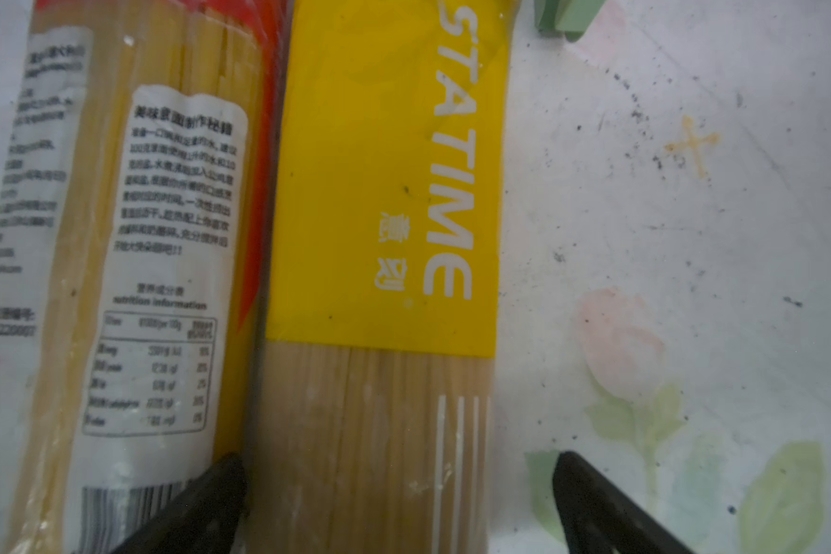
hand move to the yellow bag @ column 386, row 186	0.003m to the left, then 0.070m up, then 0.038m forward
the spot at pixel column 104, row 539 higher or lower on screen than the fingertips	lower
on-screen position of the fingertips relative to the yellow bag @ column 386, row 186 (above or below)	below
